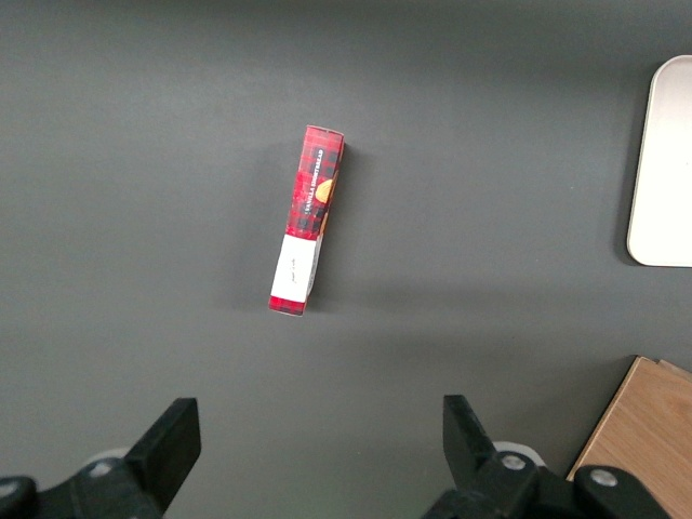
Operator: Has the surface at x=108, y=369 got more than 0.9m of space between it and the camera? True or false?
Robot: False.
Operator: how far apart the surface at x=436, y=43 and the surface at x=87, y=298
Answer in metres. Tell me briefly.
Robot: Measured point to point, the surface at x=436, y=43 and the surface at x=87, y=298 are 0.553m apart.
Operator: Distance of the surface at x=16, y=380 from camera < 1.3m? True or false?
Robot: True.
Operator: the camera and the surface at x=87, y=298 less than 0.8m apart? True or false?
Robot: True.
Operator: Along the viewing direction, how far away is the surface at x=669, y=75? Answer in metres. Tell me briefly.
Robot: The z-distance from the camera to the surface at x=669, y=75 is 0.513m.
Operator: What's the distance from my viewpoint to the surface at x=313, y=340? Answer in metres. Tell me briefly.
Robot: The distance from the camera to the surface at x=313, y=340 is 0.571m.
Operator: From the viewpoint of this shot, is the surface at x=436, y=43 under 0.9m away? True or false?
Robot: True.
